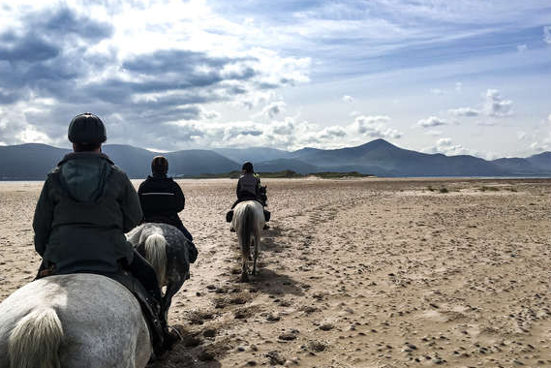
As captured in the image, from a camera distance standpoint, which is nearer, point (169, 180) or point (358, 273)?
point (169, 180)

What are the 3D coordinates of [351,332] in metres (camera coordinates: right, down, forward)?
(1.38, 2.71, 7.11)

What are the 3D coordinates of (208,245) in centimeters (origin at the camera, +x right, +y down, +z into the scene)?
(-267, 246, 1552)

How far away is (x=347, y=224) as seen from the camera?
20979 mm

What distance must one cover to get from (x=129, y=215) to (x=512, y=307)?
7.94 meters

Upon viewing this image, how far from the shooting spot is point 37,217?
4104mm

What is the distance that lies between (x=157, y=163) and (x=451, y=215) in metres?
21.0

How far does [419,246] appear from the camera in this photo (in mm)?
14716

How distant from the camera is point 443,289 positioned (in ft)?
31.1

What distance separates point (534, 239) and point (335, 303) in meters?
11.4

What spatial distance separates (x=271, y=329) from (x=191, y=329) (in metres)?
1.53

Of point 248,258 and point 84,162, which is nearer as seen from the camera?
point 84,162

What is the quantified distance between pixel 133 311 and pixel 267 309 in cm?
500

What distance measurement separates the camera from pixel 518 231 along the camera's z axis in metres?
17.5

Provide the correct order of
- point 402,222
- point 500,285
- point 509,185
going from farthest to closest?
1. point 509,185
2. point 402,222
3. point 500,285

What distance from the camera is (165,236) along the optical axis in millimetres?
6885

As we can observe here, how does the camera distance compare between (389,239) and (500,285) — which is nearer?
(500,285)

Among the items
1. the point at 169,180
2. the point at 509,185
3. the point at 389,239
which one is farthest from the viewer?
the point at 509,185

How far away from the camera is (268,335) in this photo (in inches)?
278

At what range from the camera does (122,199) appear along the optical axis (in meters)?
4.33

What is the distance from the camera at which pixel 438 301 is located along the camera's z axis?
862 centimetres

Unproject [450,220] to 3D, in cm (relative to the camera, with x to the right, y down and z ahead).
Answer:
(981, 204, 2181)

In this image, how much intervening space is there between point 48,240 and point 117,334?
4.84 ft
